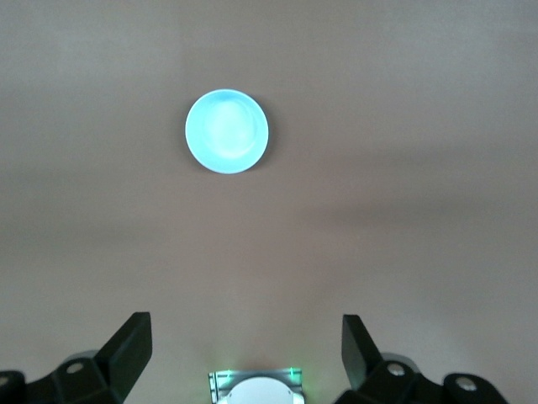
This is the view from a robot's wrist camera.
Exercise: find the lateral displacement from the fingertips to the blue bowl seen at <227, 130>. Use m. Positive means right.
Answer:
-0.055
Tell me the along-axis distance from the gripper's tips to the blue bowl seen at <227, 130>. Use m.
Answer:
0.367
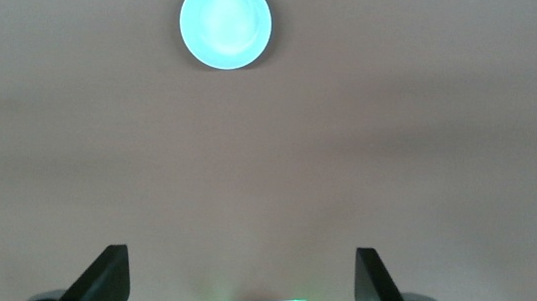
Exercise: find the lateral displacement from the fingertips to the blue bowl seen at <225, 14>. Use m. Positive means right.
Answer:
-0.050
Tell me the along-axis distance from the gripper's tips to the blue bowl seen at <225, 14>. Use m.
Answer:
0.404
